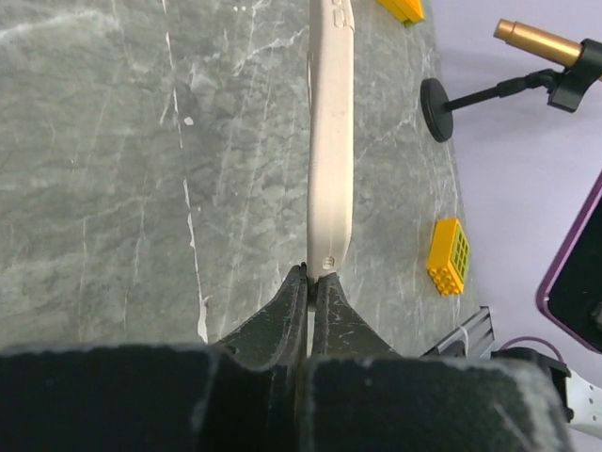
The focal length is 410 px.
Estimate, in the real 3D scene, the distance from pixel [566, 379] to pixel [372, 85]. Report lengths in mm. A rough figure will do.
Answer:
422
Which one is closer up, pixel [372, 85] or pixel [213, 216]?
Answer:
pixel [213, 216]
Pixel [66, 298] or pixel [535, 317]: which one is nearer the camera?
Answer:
pixel [66, 298]
